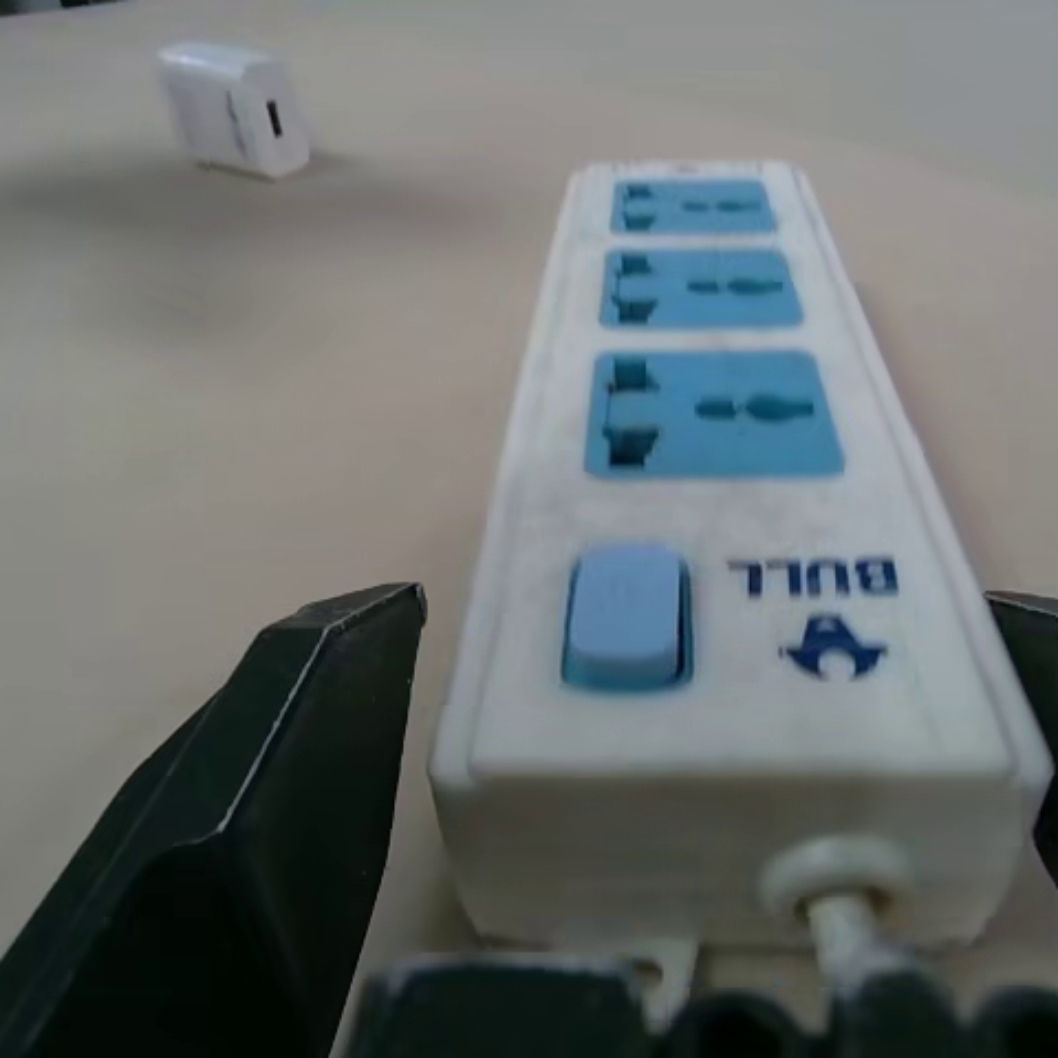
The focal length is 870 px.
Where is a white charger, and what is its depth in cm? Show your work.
Pixel: (236, 109)
Opposite edges: (213, 44), (259, 175)
Size in the image = sqrt((259 - 213)^2 + (175 - 44)^2) = 139 px
Physical size ≈ 4.4 cm
Depth = focal length * physical size / size in the image = 870 * 4.4 / 139 = 27.5 cm
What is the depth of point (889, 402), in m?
0.12
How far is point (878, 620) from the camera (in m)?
0.09
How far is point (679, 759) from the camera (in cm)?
7.5
